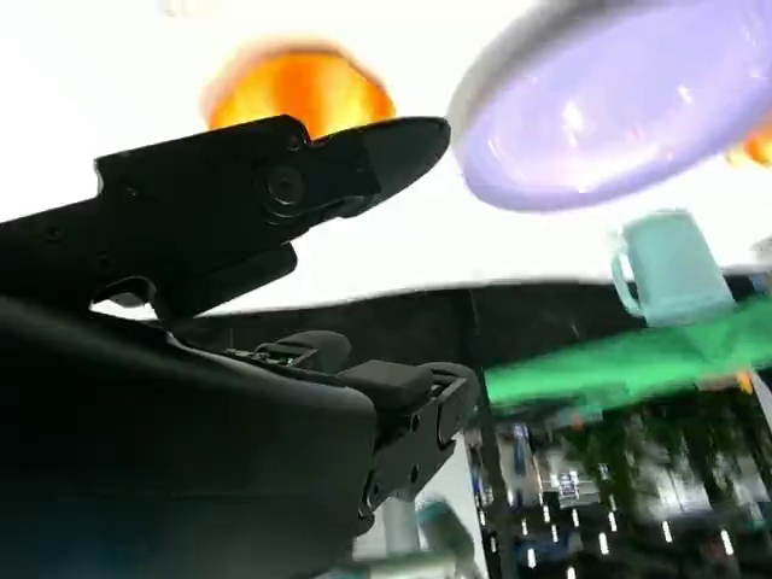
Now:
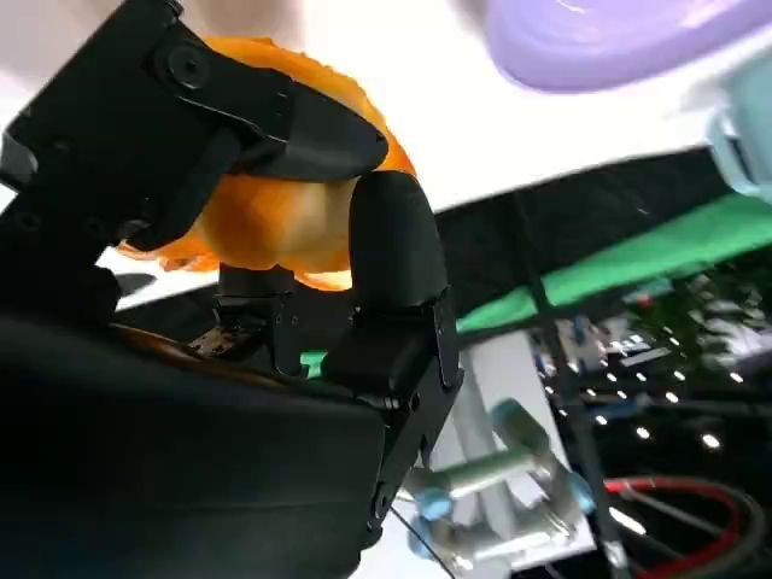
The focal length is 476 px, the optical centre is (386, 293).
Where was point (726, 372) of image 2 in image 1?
[658, 525]
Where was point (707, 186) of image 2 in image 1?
[627, 320]
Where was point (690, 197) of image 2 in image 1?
[613, 326]
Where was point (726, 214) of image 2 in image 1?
[640, 345]
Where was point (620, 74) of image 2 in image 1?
[541, 203]
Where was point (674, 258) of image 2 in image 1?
[597, 378]
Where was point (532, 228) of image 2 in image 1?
[480, 328]
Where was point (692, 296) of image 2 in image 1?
[628, 437]
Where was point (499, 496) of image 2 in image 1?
out of view
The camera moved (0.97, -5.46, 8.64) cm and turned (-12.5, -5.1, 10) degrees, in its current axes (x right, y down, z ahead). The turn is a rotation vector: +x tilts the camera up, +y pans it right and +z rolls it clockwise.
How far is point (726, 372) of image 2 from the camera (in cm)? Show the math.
Match in image 1: (658, 525)
Lens distortion: small
With the camera's turn undone = (658, 525) rotated by (12.5, 5.1, -10) degrees = (723, 365)
Disparity in y = 365 - 372 = -7 px, too small to triangulate
Estimated depth: about 416.2 cm
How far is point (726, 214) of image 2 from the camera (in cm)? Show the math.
Match in image 1: (640, 345)
Lens distortion: small
With the camera's turn undone = (640, 345) rotated by (12.5, 5.1, -10) degrees = (697, 189)
Disparity in x = 697 - 726 = -29 px
Pixels from centre = 697 - 386 = 311 px
Depth = (focal length * move right - pixels from centre * move ahead) / disparity = (476 * 0.97 - 311 * 8.64) / (-29) = (461.72 - 2687.04) / (-29) = -2225.32 / (-29) = 76.7 cm
